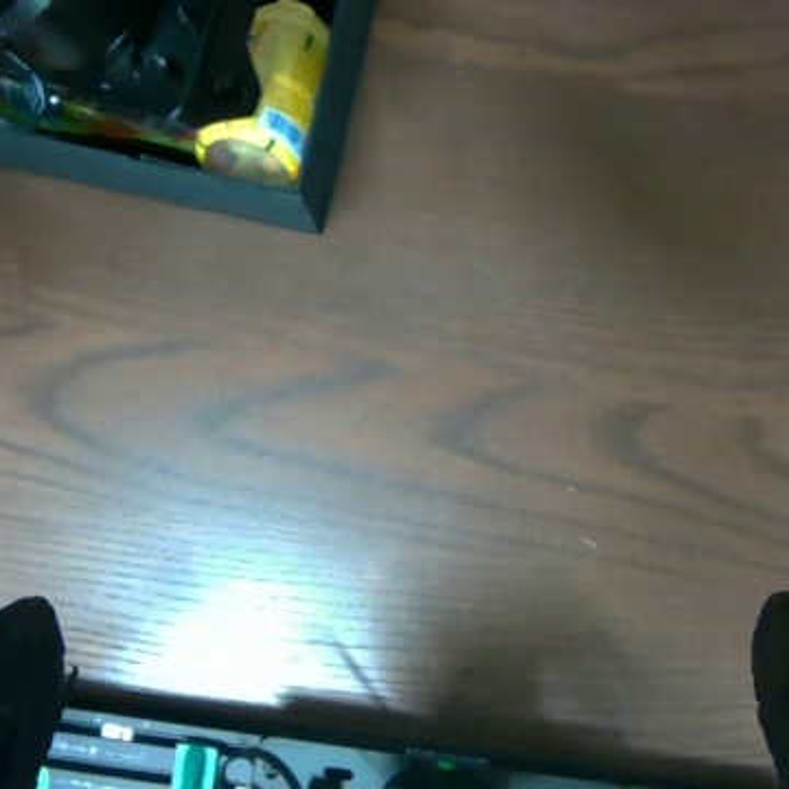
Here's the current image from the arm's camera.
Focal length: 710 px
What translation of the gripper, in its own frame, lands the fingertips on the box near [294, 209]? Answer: Left 5.6 cm, then up 0.3 cm, then forward 30.7 cm
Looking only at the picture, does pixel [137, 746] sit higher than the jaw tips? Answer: No
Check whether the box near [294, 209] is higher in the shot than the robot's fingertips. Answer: Yes
